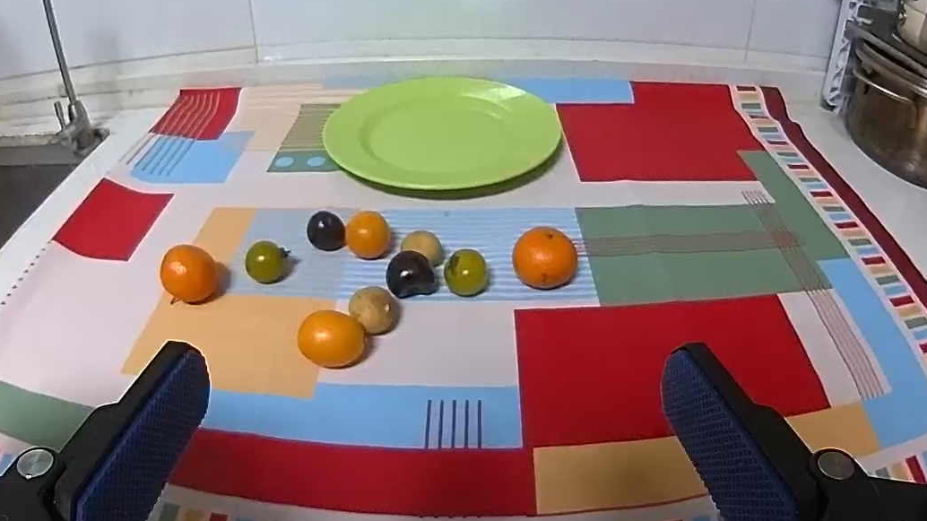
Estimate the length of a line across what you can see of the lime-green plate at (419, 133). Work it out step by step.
Real size ≈ 21.6 cm
Edges: (323, 134), (560, 134)
Size in the image = 560 - 323 = 237 px
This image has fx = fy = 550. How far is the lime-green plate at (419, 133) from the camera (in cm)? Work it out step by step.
Depth = focal length · real size / size in the image = 550 · 21.6 / 237 = 50.1 cm
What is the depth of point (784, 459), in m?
0.063
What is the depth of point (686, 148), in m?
0.496
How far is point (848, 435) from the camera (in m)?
0.221
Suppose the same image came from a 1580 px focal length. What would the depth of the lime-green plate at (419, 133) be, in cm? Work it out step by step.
Depth = focal length · real size / size in the image = 1580 · 21.6 / 237 = 144.0 cm
